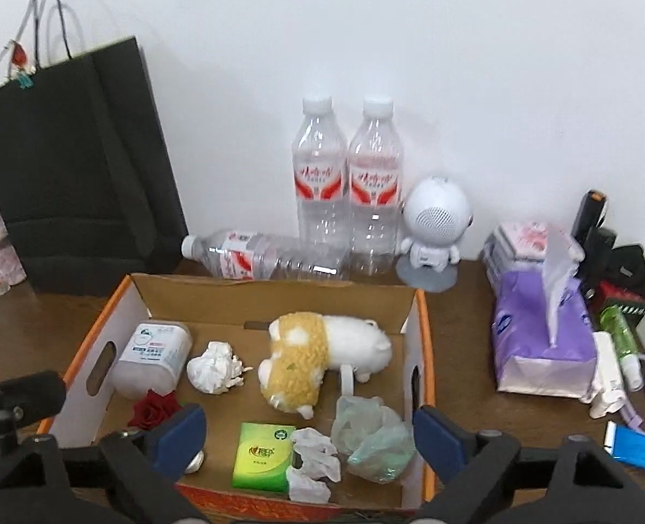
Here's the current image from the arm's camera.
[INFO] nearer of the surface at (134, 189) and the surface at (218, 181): The surface at (134, 189).
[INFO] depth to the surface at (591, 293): 450 millimeters.
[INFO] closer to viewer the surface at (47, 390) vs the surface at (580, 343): The surface at (47, 390).
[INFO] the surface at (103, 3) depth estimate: 379 millimeters.
